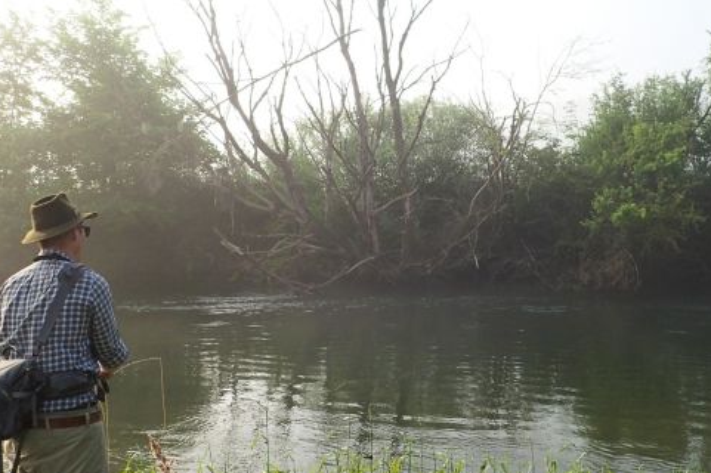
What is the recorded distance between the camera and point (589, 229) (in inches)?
1012

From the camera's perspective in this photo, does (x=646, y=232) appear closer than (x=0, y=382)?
No

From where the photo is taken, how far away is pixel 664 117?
26096mm

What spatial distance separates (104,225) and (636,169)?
58.5 ft

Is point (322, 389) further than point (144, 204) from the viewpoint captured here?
No

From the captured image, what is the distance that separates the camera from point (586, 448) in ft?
27.9

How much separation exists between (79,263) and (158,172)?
957 inches

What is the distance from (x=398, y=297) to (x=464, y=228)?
2.99 metres

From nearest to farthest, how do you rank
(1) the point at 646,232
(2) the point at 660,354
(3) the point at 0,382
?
(3) the point at 0,382 → (2) the point at 660,354 → (1) the point at 646,232

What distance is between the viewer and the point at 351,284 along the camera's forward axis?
89.0ft

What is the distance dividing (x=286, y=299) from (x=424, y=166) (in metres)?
6.29

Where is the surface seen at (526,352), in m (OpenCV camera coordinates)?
(3.25, 2.20, 15.20)

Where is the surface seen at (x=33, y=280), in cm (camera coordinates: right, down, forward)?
(-156, 21, 405)

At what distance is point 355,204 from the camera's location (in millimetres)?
22418

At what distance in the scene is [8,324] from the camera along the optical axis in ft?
13.3

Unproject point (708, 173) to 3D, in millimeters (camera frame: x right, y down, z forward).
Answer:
(11534, -2058, 26060)

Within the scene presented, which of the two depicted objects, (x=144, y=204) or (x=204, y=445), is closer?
(x=204, y=445)

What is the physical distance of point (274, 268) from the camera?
1053 inches

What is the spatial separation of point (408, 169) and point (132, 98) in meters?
10.1

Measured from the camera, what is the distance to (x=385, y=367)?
13.9 meters

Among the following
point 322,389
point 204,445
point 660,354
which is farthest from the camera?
point 660,354

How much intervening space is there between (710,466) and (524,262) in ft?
64.3

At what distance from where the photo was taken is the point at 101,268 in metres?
29.6
